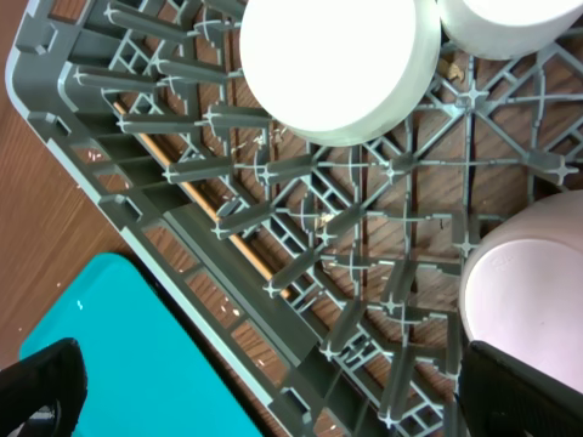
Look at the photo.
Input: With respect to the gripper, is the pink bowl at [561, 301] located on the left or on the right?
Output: Right.
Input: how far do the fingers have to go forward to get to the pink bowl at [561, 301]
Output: Roughly 7.5 centimetres.
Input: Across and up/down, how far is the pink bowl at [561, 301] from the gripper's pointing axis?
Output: Right by 13.2 centimetres; down by 3.7 centimetres.
